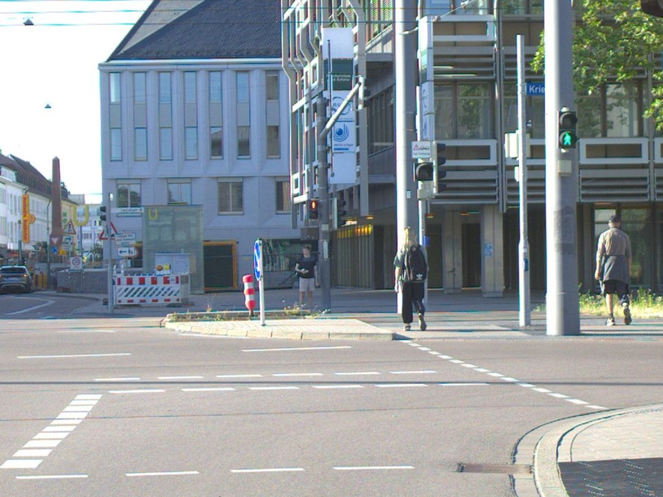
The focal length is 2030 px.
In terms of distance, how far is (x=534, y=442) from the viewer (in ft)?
50.6

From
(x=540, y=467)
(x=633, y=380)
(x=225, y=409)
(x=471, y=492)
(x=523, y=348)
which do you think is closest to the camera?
(x=471, y=492)

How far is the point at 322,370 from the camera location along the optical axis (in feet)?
77.2

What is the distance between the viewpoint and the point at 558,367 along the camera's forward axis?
23.7 meters

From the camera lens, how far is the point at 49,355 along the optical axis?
2619 cm

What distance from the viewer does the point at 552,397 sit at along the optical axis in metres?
19.7

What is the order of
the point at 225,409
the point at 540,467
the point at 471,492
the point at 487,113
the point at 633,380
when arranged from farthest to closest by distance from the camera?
the point at 487,113 → the point at 633,380 → the point at 225,409 → the point at 540,467 → the point at 471,492

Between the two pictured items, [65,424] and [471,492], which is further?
[65,424]

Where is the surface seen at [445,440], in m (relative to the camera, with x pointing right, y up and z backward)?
(0.86, -1.45, -15.41)

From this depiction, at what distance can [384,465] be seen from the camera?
1401 centimetres

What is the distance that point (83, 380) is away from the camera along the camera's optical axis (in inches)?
870

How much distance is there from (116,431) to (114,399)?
3279mm

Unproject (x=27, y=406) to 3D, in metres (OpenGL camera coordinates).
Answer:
(-2.86, -1.47, -18.99)

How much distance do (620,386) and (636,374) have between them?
1.63 meters

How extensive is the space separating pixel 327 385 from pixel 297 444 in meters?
6.09

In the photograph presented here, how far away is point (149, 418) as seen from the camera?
58.1ft

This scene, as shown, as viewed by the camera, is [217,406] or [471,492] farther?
[217,406]

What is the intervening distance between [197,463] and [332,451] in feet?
3.78

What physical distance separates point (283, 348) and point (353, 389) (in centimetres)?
663

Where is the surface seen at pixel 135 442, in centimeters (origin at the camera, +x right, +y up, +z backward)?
(-148, -146, -1532)

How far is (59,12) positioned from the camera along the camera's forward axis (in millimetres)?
36929

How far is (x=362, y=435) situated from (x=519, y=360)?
29.9 feet

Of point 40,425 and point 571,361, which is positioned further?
point 571,361
